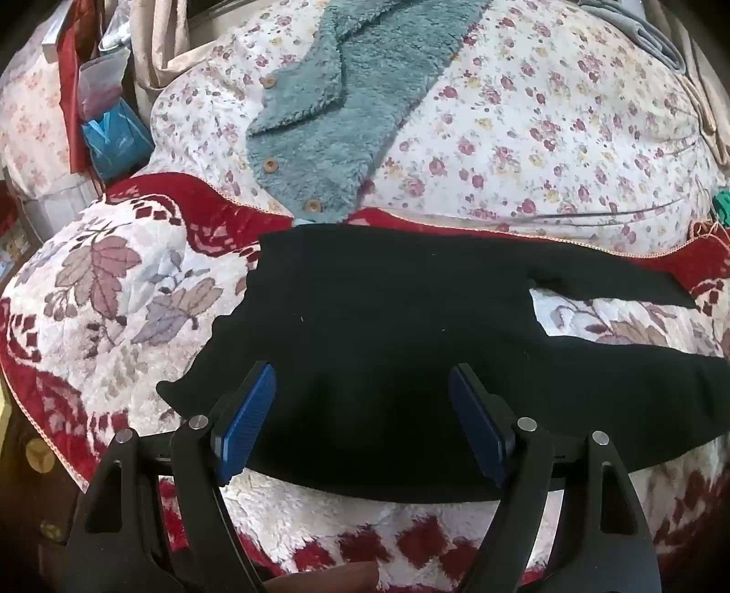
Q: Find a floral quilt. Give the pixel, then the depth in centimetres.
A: (547,127), 34cm
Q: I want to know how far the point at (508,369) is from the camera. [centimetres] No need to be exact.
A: 17cm
